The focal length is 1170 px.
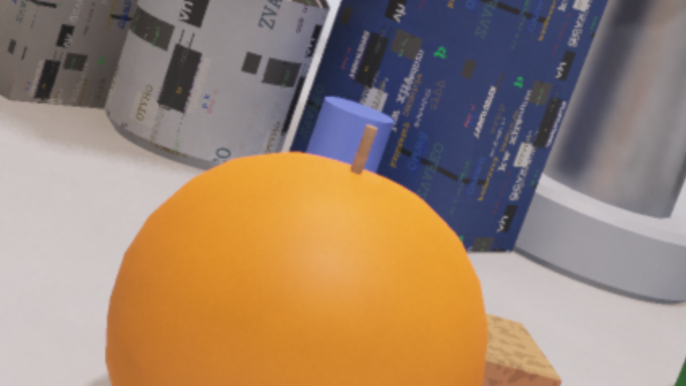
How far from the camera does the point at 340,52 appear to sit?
21.03 inches

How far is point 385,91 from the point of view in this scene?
0.517 metres

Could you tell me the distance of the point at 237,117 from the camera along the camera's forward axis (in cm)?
49.3

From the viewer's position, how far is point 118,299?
0.768ft

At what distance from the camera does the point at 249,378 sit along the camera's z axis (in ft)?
0.695

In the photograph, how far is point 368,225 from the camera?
0.224 metres

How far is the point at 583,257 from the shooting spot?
0.530 meters

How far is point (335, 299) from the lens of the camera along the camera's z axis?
0.700ft
